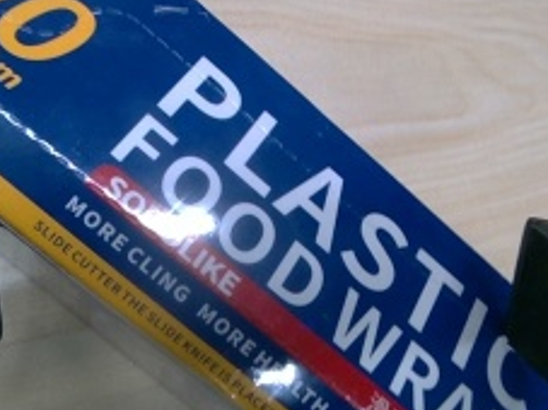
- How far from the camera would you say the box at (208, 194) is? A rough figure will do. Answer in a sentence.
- In this image, the depth of the box at (208, 194) is roughly 8 centimeters.
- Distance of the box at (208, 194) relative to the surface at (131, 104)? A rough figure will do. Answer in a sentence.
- Between the surface at (131, 104) and the box at (208, 194), the distance is 2 centimeters.
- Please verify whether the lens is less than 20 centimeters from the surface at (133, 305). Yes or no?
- yes
